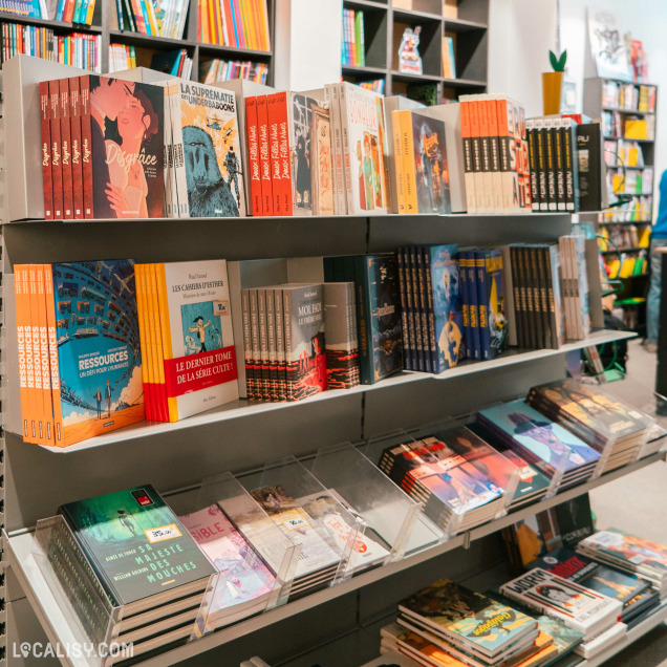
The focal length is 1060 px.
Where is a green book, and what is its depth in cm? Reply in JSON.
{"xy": [137, 549], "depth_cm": 173.5}
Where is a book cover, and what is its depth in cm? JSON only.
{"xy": [97, 346], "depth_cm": 175.4}
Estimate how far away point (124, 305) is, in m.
1.810
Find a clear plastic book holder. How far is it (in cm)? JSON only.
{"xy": [97, 609], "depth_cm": 165.3}
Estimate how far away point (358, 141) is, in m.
2.050
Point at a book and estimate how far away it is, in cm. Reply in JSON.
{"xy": [193, 337], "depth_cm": 186.3}
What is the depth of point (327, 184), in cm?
201.9
